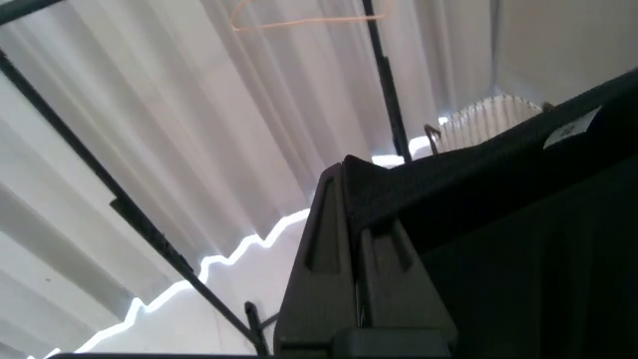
The spot at <274, 232> sits 1.55 m from the camera.
The spot at <580, 84> sits 1.36 m from the camera.
The scene depth at the spot at <67, 313> is 1.35 m.
The spot at <85, 280> appears at a camera distance of 1.32 m.
The direct distance between the spot at <274, 232> and the spot at <580, 84> works out to 1.49 m.
The scene depth at the spot at <361, 57> is 1.37 m.
